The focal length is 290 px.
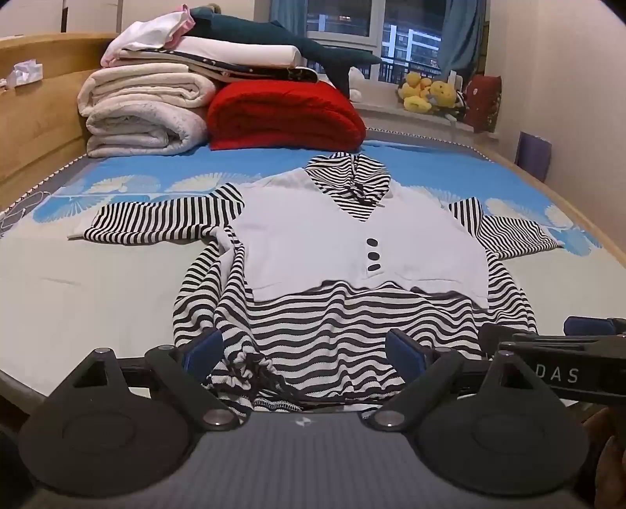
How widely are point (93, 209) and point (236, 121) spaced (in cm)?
59.7

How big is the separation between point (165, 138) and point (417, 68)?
198.9cm

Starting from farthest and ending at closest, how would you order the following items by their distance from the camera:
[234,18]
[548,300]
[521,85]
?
1. [521,85]
2. [234,18]
3. [548,300]

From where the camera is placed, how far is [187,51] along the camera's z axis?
2.802 ft

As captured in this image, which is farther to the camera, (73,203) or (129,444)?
(73,203)

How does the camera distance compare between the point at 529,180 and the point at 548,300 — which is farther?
the point at 529,180

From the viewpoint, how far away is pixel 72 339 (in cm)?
28.1

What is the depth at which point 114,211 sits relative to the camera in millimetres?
530

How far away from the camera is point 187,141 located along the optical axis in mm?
928

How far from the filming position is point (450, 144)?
4.497 feet

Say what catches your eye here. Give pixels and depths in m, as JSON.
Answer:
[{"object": "blue-and-white bedsheet", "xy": [98, 294], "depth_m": 0.350}, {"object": "folded red blanket", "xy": [280, 116], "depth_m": 0.928}, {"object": "dark teal plush", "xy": [274, 34], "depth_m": 0.918}]

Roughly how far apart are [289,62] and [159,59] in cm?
52.6

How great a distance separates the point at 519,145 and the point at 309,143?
1201 millimetres

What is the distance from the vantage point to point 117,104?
83.0cm

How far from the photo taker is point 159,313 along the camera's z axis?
1.110 feet

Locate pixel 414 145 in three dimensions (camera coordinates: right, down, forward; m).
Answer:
(0.498, -0.547, 1.208)

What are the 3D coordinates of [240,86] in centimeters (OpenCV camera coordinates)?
(-23.6, -63.0, 88.3)

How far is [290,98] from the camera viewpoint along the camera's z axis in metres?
0.881
